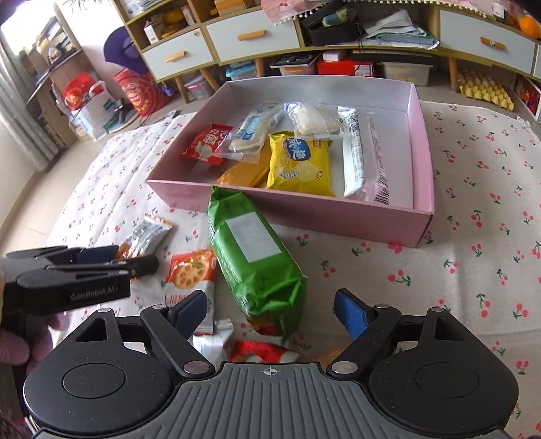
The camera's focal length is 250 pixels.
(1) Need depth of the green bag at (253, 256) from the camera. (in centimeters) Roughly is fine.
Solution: Depth: 13cm.
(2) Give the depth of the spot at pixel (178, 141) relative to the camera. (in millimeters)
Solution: Roughly 256mm.
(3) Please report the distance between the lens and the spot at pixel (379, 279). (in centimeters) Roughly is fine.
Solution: I'd estimate 17cm.
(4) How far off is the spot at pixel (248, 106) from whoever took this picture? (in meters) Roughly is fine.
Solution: 0.33m or so.
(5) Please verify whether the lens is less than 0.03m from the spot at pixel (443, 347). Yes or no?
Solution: no
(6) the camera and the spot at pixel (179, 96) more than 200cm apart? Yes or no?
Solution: no
